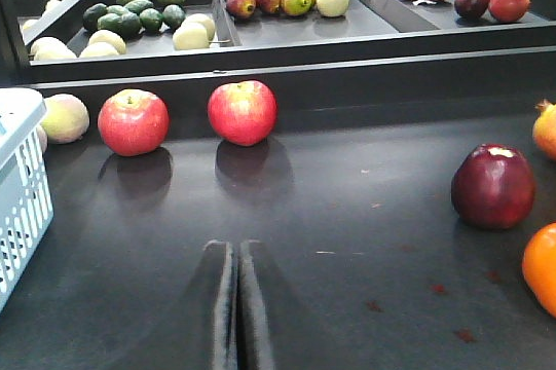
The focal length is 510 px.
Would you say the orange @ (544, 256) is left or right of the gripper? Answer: right
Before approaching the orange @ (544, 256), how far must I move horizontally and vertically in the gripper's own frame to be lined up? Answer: 0.256m to the right and 0.159m down
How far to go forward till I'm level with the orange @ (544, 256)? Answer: ~0.256m
